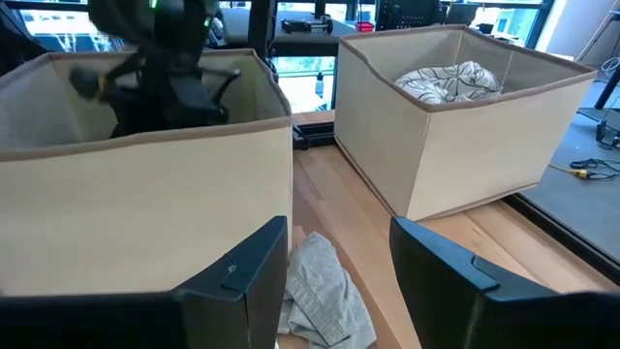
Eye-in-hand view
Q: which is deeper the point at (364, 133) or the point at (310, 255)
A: point at (364, 133)
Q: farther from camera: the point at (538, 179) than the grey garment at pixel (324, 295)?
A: yes
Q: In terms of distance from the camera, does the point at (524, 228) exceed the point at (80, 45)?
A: no
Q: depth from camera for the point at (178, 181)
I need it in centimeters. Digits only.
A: 27.8
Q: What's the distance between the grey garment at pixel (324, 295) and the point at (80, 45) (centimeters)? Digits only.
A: 348.3
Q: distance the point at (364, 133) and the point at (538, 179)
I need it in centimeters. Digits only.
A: 32.7
